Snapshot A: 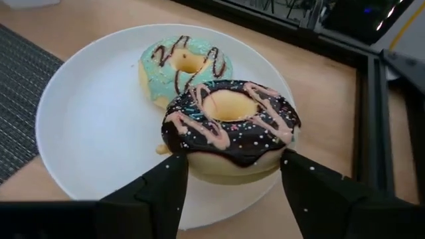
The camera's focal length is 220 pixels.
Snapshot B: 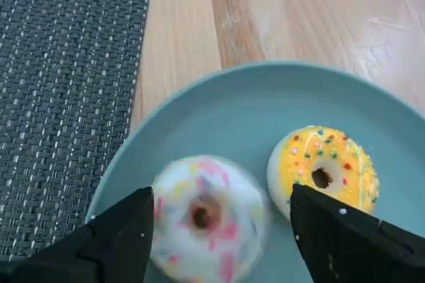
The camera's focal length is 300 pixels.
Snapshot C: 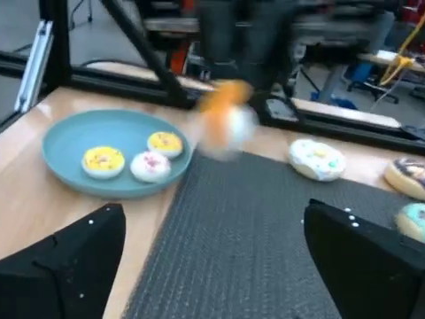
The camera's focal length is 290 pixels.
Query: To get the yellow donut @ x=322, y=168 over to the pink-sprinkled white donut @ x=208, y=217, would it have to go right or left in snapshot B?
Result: left
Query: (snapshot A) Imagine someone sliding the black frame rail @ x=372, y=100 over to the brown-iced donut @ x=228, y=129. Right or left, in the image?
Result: left
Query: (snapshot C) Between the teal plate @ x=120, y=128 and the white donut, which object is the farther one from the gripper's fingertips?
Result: the teal plate
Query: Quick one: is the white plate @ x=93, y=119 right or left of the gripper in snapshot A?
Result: left
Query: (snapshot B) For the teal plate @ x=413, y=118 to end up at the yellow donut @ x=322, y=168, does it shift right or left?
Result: left
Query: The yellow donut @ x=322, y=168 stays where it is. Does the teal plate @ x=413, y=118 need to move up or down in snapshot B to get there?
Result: down
